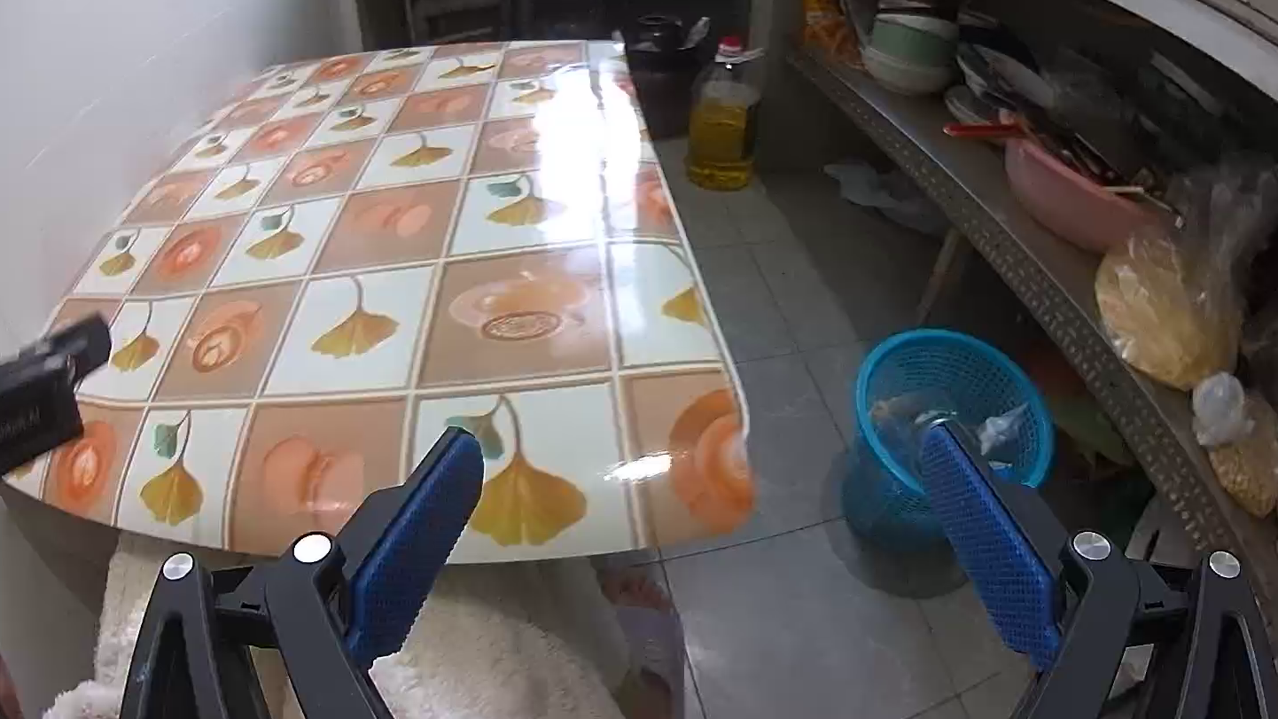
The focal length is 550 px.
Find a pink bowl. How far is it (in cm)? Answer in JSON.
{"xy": [1061, 198], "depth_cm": 52.1}
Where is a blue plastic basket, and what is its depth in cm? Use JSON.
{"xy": [884, 498], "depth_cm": 56.4}
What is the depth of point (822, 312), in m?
0.98
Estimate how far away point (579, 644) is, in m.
0.26
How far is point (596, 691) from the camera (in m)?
0.22
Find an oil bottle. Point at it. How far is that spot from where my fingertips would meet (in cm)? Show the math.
Where the fingertips would meet: pixel (706, 433), depth ≈ 12.9 cm
Oil bottle: pixel (726, 98), depth ≈ 115.7 cm
Ahead = object depth - fingertip depth = 115.7 - 12.9 = 102.8 cm
Right of the fingertips ≈ 5.2 cm
Down from the fingertips ≈ -44.5 cm
Straight-line distance = √(ahead² + right² + down²) = √(102.8² + 5.2² + (-44.5)²) = 112.1 cm
